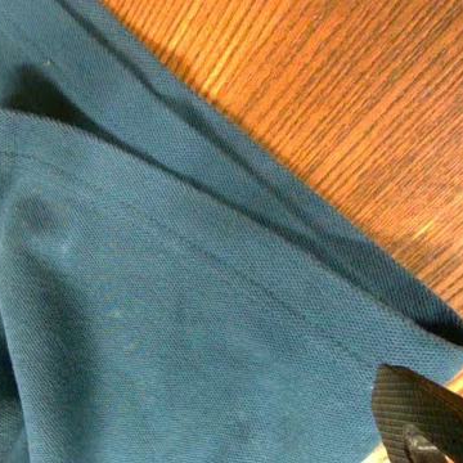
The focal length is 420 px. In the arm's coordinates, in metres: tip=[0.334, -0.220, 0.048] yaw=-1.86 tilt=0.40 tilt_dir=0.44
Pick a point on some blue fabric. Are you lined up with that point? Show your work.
Blue fabric: pixel (179, 313)
Going straight down, the gripper lands at: (226, 308)
Error right in the picture ≈ -0.018 m
Error up in the picture ≈ -0.003 m
Picture right, in the arm's axes = (cos(yaw), sin(yaw)) = (cos(-1.86), sin(-1.86)) = (-0.285, -0.958)
Picture up, in the arm's axes = (-sin(yaw), cos(yaw)) = (0.958, -0.285)
Move = error right · picture right + error up · picture up = -0.018 · (-0.285, -0.958) + (-0.003) · (0.958, -0.285) = (0.002, 0.018) m
Target = tip + move = (0.334, -0.220) + (0.002, 0.018) = (0.336, -0.202) m
Distance to move = √(0.002² + 0.018²) = 0.018 m
Lined up (within 0.02 m)? 0.018 < 0.02, so yes
